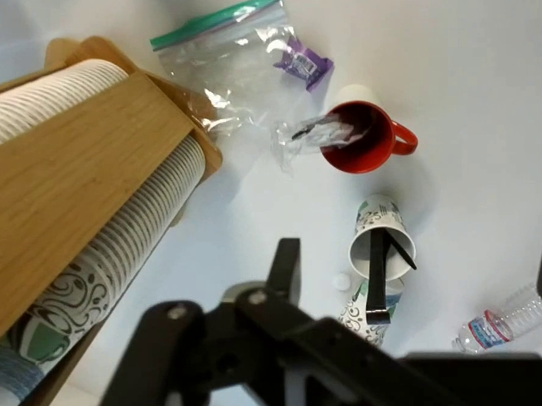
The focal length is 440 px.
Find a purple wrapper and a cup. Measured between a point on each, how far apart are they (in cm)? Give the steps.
Purple wrapper: at (303, 63), depth ≈ 55.5 cm
Cup: at (357, 159), depth ≈ 53.8 cm
Difference across the image ≈ 13.8 cm
Depth difference = 55.5 - 53.8 = 1.7 cm
Straight-line distance = √(difference across the image² + depth difference²) = √(13.8² + 1.7²) = 13.9 cm
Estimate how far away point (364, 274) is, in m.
0.594
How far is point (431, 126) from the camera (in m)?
0.611
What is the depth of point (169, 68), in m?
0.573
